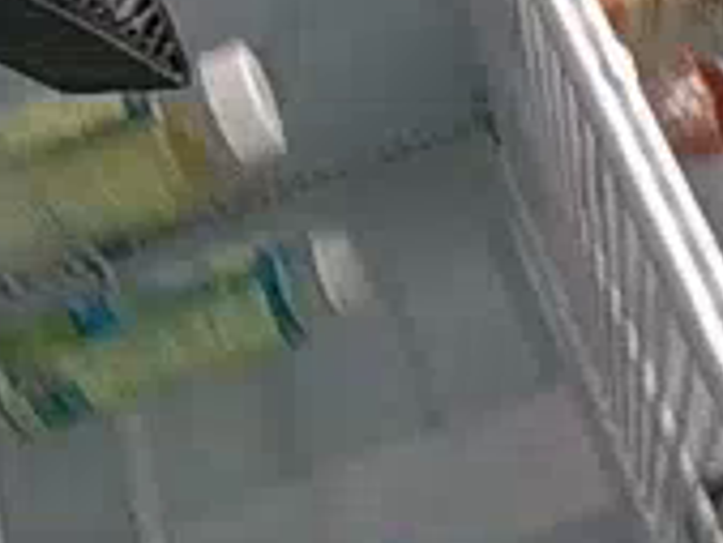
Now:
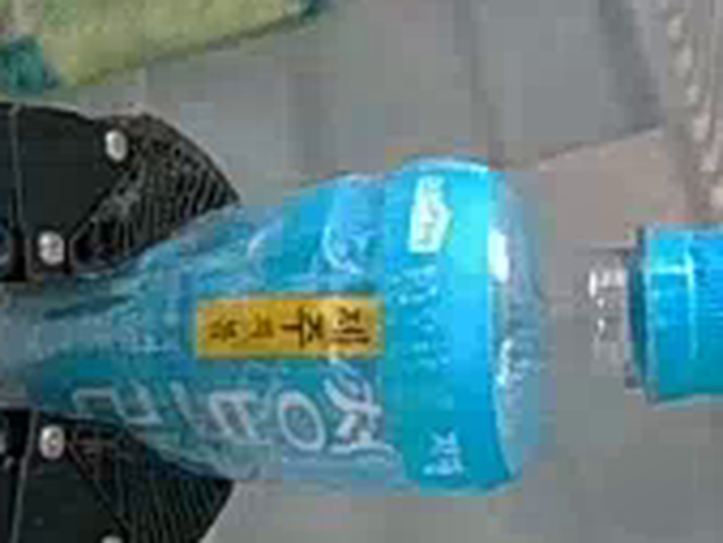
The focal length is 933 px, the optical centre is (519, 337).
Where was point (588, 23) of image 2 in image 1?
[500, 302]
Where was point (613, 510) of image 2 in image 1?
out of view
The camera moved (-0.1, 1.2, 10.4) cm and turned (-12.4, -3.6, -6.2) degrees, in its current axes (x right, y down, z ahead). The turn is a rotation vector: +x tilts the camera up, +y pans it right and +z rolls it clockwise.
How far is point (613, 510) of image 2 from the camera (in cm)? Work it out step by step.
Same point in image 1: out of view, so can't triangulate
Depth ≈ 43.9 cm
